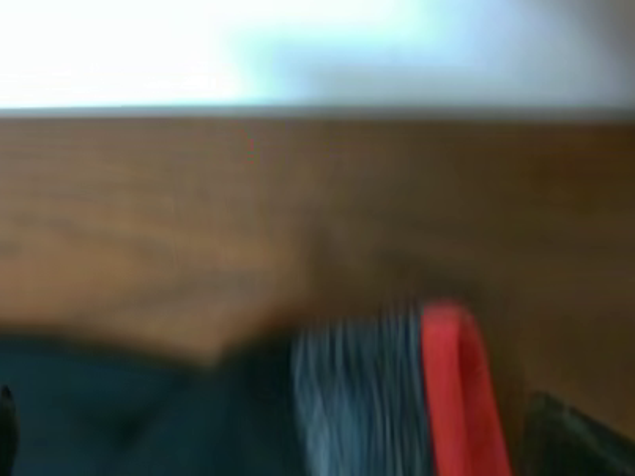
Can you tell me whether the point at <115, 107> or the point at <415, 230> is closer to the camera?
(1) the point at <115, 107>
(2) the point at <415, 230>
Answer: 2
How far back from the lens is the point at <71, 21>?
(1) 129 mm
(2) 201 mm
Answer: 2
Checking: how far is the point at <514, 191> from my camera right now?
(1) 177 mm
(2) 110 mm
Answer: 1
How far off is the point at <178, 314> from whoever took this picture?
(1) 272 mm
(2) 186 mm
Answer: 2
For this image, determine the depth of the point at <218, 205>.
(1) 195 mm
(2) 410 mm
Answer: 1
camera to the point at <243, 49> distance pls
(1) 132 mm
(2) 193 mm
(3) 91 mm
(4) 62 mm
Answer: 2
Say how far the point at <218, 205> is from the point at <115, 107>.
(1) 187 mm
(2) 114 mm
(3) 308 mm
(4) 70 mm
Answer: 4
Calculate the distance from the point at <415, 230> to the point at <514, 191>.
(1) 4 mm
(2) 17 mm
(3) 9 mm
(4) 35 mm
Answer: 4
